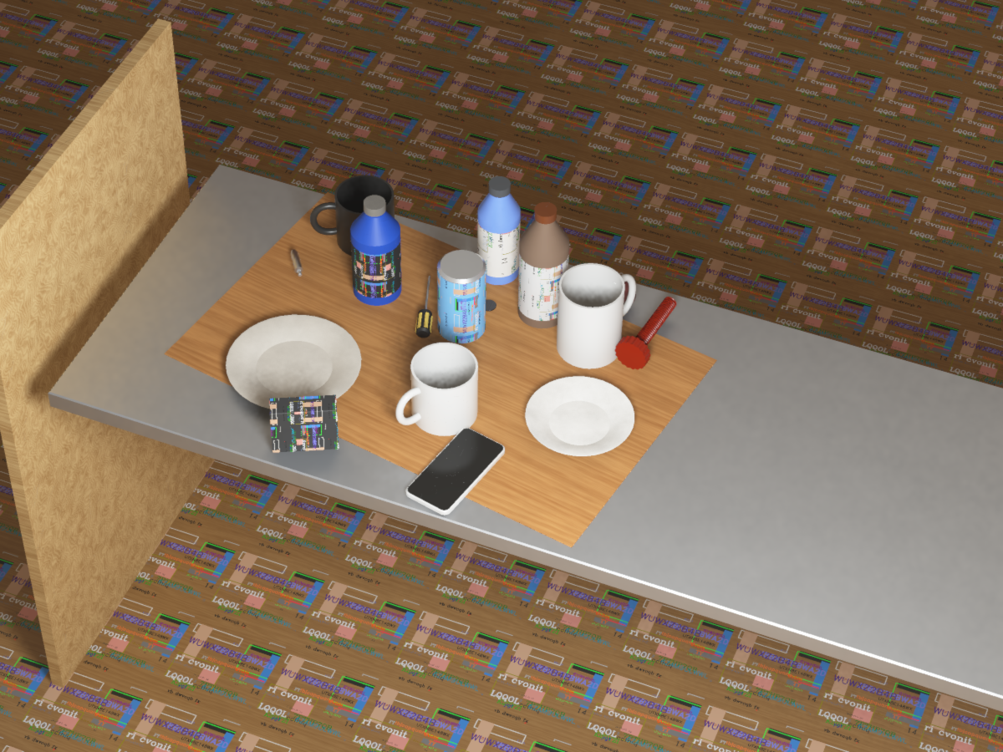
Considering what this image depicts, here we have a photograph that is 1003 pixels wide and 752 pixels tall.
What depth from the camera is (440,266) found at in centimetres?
318.8

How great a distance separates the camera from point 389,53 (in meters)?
4.792

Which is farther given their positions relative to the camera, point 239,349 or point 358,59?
point 358,59

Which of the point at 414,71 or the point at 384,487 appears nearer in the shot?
the point at 384,487

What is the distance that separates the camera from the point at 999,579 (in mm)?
2982

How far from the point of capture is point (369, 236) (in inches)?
126.95

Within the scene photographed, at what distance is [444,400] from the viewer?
10.136 ft

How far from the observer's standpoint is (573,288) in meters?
3.229

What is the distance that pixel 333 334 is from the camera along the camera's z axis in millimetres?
3250

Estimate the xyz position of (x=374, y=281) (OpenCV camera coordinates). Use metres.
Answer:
(-0.176, -0.131, 3.274)

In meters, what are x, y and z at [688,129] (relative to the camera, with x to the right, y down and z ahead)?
(0.366, -0.484, 4.641)

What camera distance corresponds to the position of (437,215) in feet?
14.616

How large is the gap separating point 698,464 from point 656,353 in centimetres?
20.8

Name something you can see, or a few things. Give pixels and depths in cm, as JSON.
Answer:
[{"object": "bottle", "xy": [542, 267], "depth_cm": 319.8}, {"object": "screwdriver", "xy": [425, 318], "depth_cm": 326.2}]

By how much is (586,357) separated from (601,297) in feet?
0.299

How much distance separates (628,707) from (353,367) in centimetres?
80.9

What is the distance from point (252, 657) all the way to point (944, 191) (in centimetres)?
167.0
